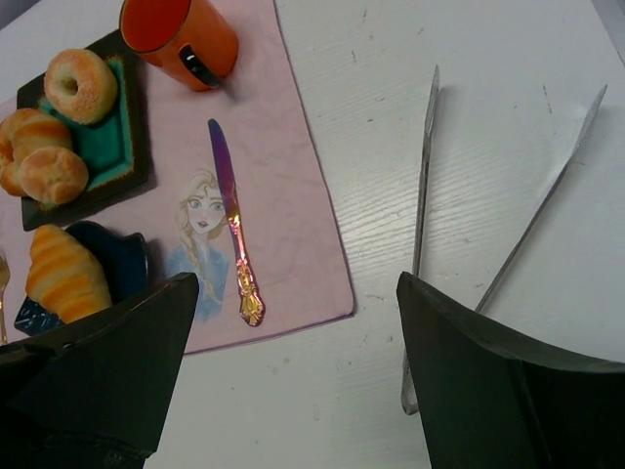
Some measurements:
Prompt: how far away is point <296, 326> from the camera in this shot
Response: about 35.3 centimeters

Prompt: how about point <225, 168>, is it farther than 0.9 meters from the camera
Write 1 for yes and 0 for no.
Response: 0

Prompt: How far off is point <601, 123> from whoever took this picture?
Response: about 28.2 centimeters

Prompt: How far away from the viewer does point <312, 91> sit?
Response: about 37.7 centimeters

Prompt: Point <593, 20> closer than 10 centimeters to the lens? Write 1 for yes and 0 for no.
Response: 0

